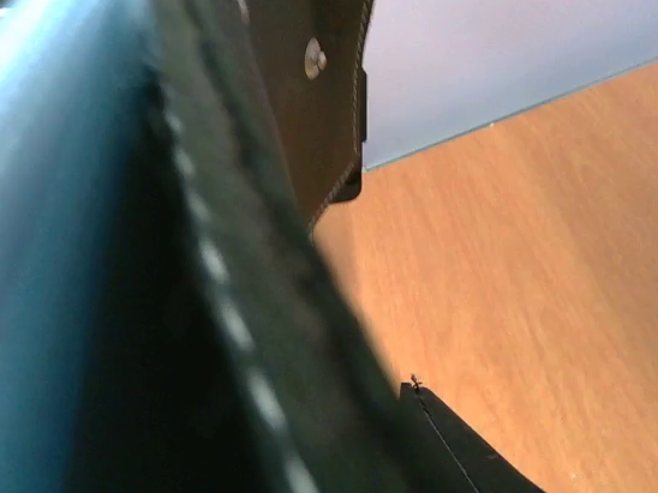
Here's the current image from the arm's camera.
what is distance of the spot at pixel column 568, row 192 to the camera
Looks like 20.7 inches.
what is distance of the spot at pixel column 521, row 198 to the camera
Looks like 21.6 inches.
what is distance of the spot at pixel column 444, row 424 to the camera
Looks like 3.0 inches.
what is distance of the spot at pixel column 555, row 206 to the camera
Looks like 20.5 inches.
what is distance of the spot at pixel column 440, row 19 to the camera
Looks like 24.8 inches.
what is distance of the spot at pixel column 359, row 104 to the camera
Looks like 6.9 inches.
